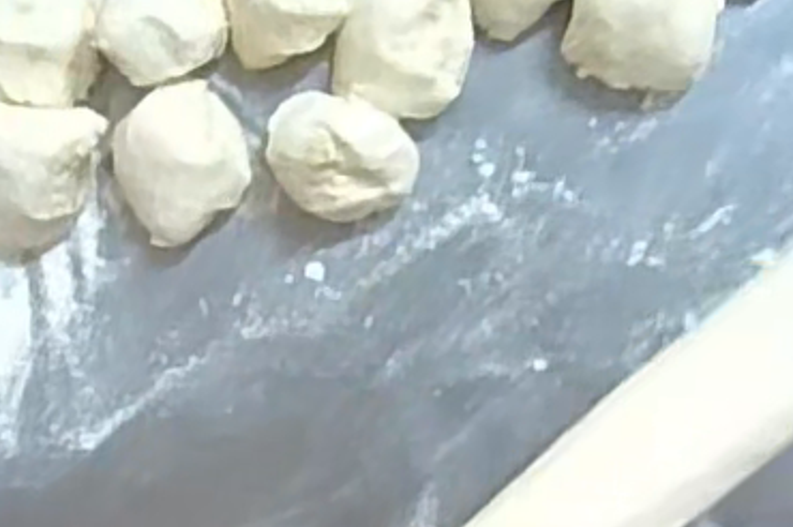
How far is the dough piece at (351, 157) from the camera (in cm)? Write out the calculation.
Endpoints: (264, 157), (419, 157)
True size ≈ 5.7 cm
Size in the image = 419 − 264 = 155 px
Focal length ≈ 1260 px
Distance from the camera = focal length × true size / size in the image = 1260 × 5.7 / 155 = 46.3 cm
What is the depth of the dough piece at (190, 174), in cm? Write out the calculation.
Endpoints: (148, 92), (230, 212)
True size ≈ 5.5 cm
Size in the image = √((230 − 148)² + (212 − 92)²) = 145 px
Distance from the camera = focal length × true size / size in the image = 1260 × 5.5 / 145 = 47.8 cm
